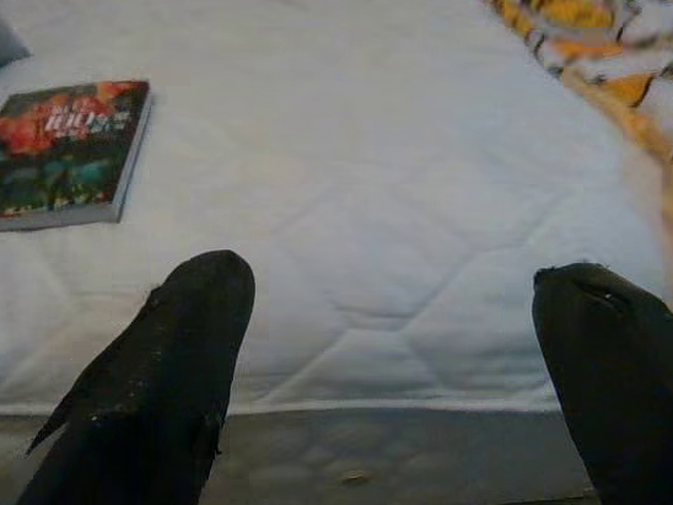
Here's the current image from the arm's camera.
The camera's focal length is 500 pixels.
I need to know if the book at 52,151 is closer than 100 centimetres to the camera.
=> Yep
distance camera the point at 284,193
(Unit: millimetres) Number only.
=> 416
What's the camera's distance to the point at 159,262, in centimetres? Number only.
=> 37.5
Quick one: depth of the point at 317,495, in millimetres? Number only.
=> 470
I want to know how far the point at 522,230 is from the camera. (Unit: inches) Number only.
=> 15.4
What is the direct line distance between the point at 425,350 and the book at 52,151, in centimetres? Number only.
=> 35.2
